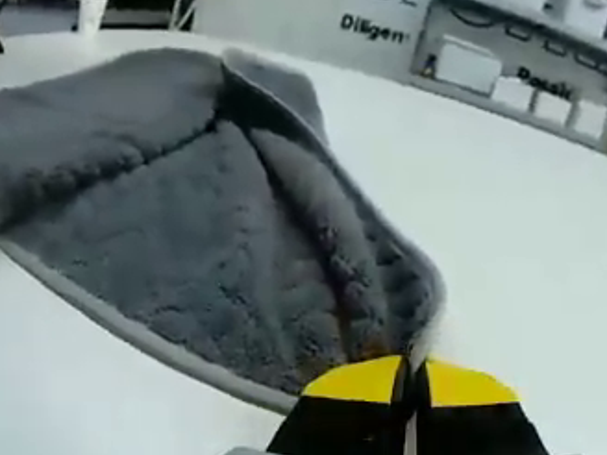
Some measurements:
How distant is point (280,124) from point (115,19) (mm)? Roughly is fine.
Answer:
2654 mm
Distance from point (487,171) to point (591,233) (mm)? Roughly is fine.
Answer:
137 mm
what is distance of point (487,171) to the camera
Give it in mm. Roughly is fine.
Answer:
381 mm
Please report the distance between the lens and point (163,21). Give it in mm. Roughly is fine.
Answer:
2539 mm
